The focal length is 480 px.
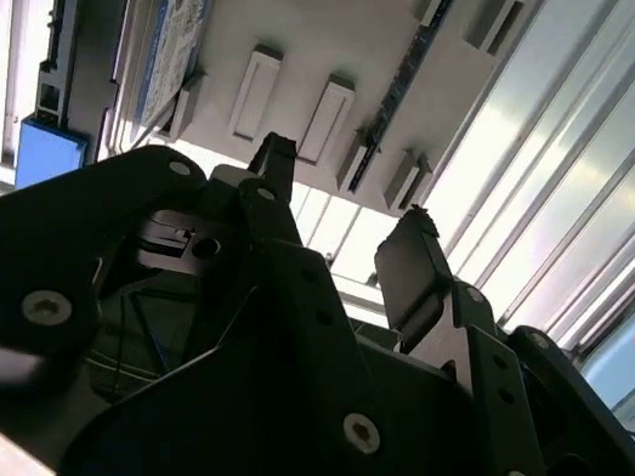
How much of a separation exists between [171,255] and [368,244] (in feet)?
0.893

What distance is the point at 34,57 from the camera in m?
0.292

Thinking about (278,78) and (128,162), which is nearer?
(128,162)

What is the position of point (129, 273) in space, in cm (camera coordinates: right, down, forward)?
(-3.8, 0.7, 9.6)

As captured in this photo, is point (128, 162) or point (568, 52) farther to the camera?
point (568, 52)

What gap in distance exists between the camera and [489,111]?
31.0 cm

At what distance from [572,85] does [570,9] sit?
47mm

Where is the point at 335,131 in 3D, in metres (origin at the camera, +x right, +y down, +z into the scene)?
(0.011, -0.066, 0.299)

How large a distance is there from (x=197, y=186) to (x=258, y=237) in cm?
1.9

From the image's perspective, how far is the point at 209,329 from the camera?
101mm

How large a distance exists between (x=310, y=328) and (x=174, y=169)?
0.049 m

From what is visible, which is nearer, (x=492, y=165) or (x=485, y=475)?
(x=485, y=475)

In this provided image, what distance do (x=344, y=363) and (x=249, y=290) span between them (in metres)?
0.029

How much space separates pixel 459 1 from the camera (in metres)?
0.266

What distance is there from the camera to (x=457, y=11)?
0.882 feet

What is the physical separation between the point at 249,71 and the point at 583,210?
255 mm

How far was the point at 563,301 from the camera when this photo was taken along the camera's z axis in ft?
1.294

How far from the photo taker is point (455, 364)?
0.315 feet

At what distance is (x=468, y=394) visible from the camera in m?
0.085

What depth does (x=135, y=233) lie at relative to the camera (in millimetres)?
97

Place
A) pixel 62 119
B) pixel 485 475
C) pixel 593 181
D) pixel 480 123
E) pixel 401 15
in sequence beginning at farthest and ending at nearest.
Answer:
1. pixel 593 181
2. pixel 480 123
3. pixel 401 15
4. pixel 62 119
5. pixel 485 475

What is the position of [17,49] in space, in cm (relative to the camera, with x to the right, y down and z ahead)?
(-18.5, -11.7, 29.0)

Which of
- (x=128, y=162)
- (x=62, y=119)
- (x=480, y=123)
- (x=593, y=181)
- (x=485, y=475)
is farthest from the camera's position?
(x=593, y=181)
